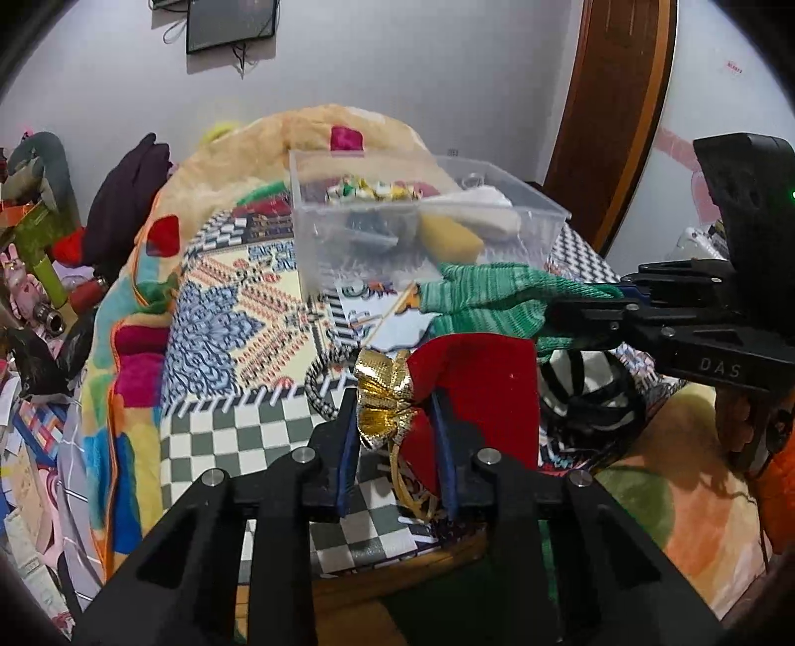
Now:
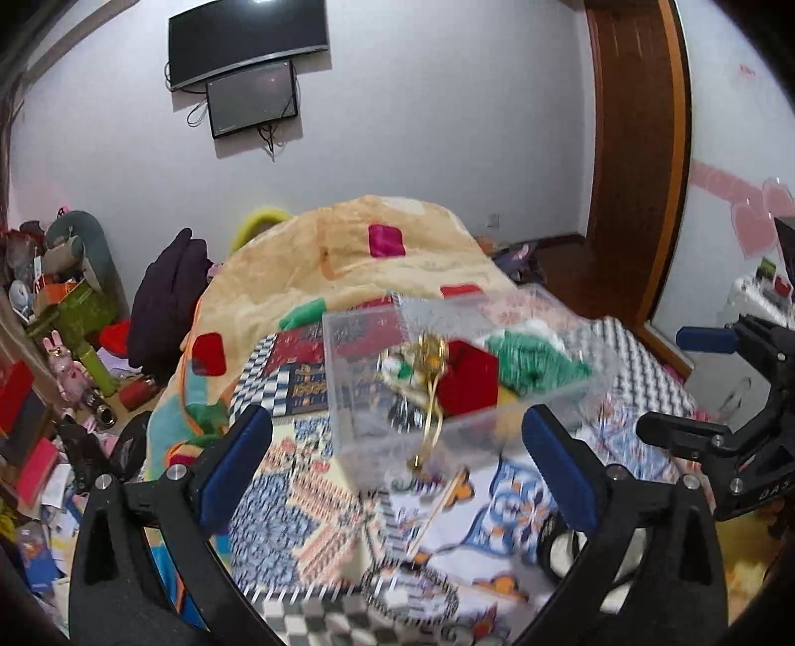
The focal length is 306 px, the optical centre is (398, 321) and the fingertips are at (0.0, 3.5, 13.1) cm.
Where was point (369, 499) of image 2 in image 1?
[318, 302]
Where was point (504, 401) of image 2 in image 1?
[451, 226]
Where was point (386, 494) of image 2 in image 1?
[336, 298]
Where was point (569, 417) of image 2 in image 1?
[514, 254]
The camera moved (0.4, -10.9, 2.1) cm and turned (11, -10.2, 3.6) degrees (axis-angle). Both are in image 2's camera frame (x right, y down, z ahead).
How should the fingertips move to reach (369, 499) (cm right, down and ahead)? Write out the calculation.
Match in image 1: (318, 302)
Lens distortion: too large to triangulate
Estimated depth ~ 21.2 cm
Right of the camera ~ -2.3 cm
Down from the camera ~ 14.1 cm
From the fingertips = (right, down, depth) - fingertips = (-2.3, 14.1, 21.2) - (0.0, 3.5, 13.1) = (-2.3, 10.6, 8.1) cm
Between the fingers? no
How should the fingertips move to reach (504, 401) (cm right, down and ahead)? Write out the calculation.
Match in image 1: (451, 226)
Lens distortion: too large to triangulate
Estimated depth ~ 25.3 cm
Right of the camera ~ 9.4 cm
Down from the camera ~ 7.1 cm
From the fingertips = (right, down, depth) - fingertips = (9.4, 7.1, 25.3) - (0.0, 3.5, 13.1) = (9.4, 3.6, 12.2) cm
Between the fingers? no
